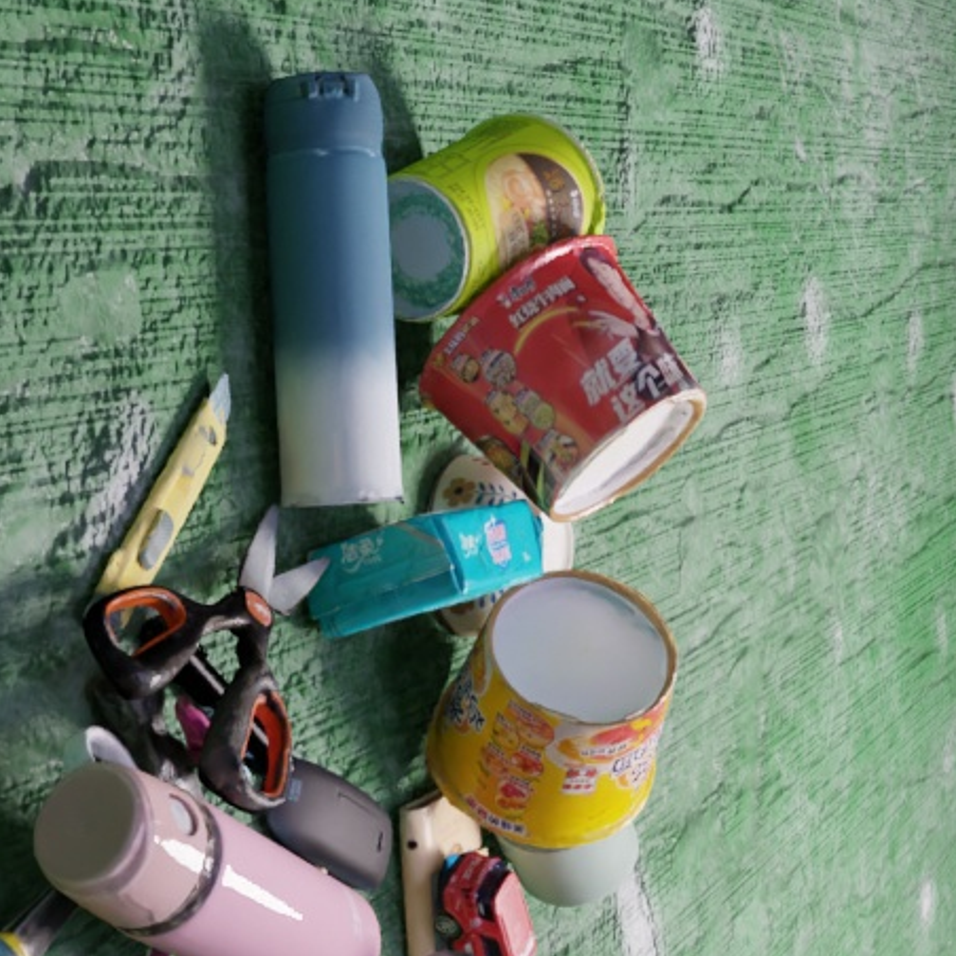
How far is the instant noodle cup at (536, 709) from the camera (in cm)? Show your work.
Edge pixels: (551, 573), (551, 849)
Physical size across the line of sight ~ 15.8 cm
Size in the image = 849 - 573 = 276 px
Focal length ~ 1940 px
Distance from the camera = focal length * physical size / size in the image = 1940 * 15.8 / 276 = 111.1 cm
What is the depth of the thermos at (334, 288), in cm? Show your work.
Edge pixels: (318, 71), (342, 504)
Physical size across the line of sight ~ 22.2 cm
Size in the image = sqrt((342 - 318)**2 + (504 - 71)**2) = 434 px
Distance from the camera = focal length * physical size / size in the image = 1940 * 22.2 / 434 = 99.2 cm
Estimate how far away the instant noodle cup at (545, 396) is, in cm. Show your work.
Edge pixels: (488, 285), (651, 474)
Physical size across the line of sight ~ 13.9 cm
Size in the image = sqrt((651 - 488)**2 + (474 - 285)**2) = 250 px
Distance from the camera = focal length * physical size / size in the image = 1940 * 13.9 / 250 = 107.9 cm
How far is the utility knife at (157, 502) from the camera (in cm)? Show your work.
Edge pixels: (229, 378), (98, 597)
Physical size across the line of sight ~ 12.0 cm
Size in the image = sqrt((229 - 98)**2 + (597 - 378)**2) = 255 px
Distance from the camera = focal length * physical size / size in the image = 1940 * 12.0 / 255 = 91.3 cm
